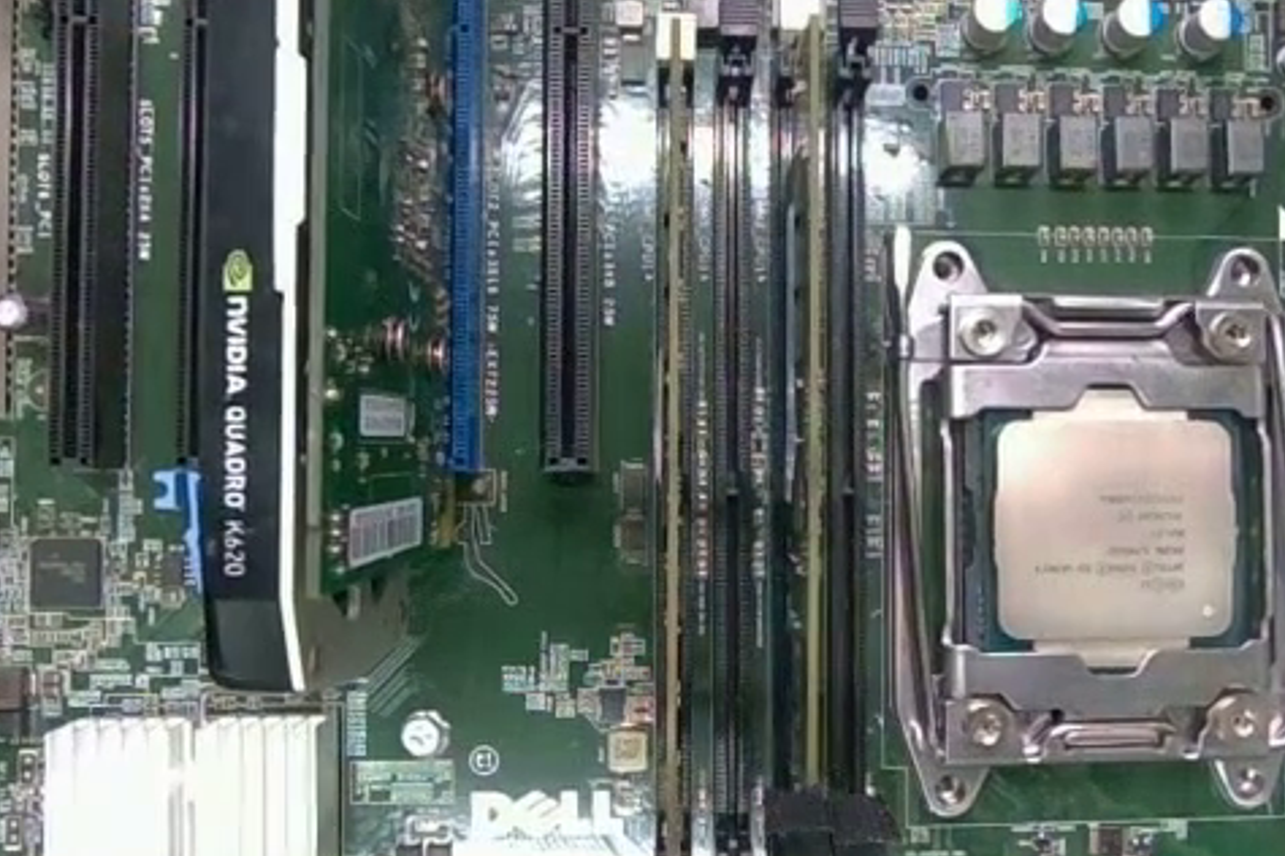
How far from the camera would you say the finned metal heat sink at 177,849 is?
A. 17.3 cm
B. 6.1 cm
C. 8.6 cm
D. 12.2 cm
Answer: A
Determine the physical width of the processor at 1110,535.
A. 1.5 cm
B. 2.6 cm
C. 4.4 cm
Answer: C
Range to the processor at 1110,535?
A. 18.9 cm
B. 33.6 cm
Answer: A
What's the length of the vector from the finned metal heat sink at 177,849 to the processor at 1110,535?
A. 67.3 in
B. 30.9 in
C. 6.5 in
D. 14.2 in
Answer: C
